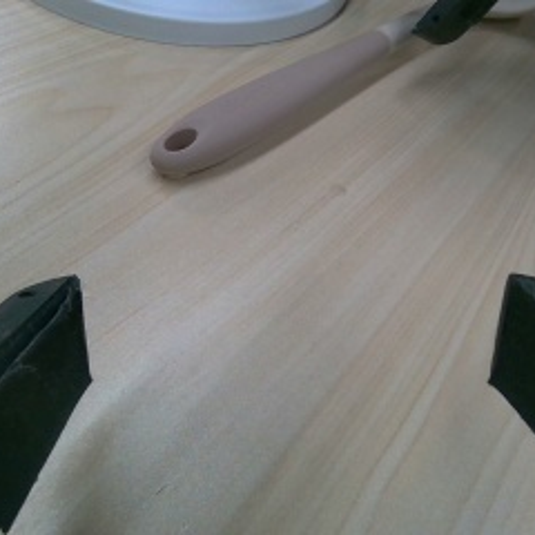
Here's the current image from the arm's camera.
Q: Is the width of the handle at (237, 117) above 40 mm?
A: no
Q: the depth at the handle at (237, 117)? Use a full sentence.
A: In this image, the depth of the handle at (237, 117) is roughly 18.2 cm.
